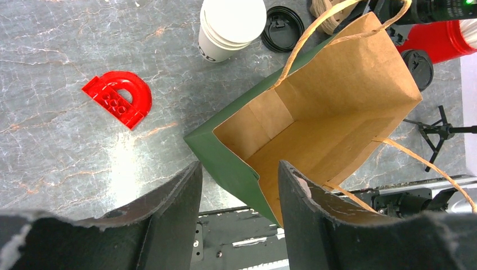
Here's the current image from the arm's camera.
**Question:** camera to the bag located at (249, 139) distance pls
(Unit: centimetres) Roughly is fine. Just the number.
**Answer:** 49

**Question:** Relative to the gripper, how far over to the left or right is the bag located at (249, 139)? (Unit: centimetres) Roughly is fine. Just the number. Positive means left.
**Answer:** -2

